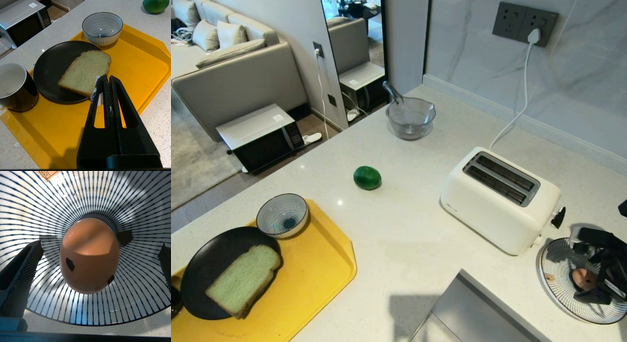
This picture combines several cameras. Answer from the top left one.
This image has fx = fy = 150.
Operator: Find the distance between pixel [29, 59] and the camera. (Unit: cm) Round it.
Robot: 47 cm
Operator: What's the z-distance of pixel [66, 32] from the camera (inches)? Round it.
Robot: 21 in
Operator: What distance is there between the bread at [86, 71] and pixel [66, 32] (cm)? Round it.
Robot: 21 cm
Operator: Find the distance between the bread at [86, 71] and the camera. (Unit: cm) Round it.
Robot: 38 cm
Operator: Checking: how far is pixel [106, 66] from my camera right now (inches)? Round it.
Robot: 15 in
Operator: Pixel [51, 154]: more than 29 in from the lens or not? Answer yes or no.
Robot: No
